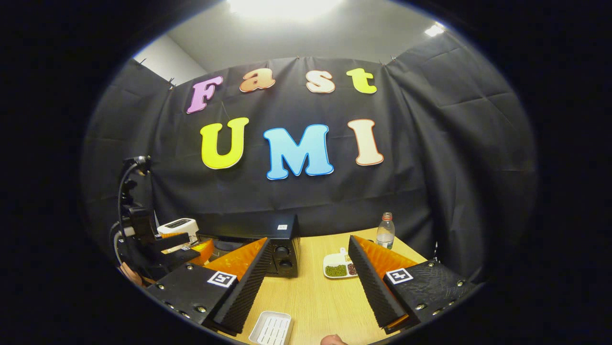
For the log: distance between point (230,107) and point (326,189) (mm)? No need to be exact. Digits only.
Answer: 770
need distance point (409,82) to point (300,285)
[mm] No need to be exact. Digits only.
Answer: 1360
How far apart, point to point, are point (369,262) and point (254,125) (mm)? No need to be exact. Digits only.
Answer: 833
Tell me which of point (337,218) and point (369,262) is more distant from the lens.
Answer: point (337,218)
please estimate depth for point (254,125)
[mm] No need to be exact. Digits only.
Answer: 753
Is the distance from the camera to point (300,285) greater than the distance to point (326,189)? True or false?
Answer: False.
